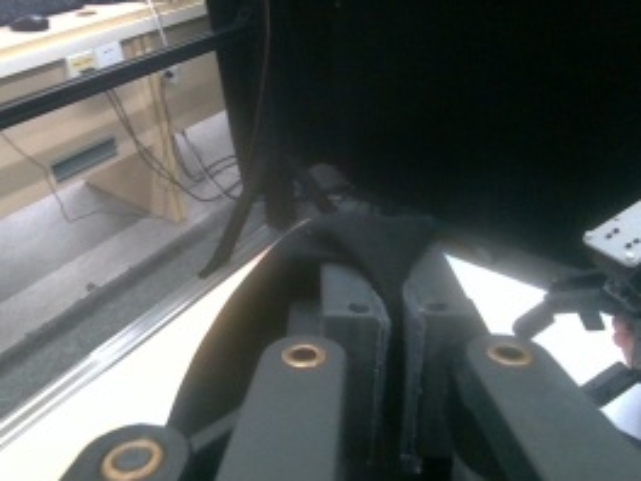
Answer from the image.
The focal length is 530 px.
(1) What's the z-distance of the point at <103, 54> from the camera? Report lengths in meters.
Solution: around 1.48 metres
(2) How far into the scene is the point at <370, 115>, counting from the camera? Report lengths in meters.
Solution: around 1.49 metres
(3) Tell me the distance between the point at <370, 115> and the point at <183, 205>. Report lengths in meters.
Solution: around 0.80 metres
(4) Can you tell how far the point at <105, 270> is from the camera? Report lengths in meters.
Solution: around 1.73 metres
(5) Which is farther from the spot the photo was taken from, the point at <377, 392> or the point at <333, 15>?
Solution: the point at <333, 15>
